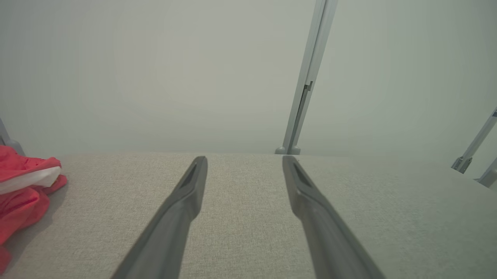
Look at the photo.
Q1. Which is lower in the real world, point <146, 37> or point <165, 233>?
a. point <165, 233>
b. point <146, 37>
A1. a

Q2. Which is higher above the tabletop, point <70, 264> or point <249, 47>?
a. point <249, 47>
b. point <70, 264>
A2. a

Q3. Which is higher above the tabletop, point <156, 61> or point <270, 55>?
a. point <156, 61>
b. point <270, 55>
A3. b

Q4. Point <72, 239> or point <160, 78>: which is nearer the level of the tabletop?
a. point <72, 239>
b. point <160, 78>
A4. a

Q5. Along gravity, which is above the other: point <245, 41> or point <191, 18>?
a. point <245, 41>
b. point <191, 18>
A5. b

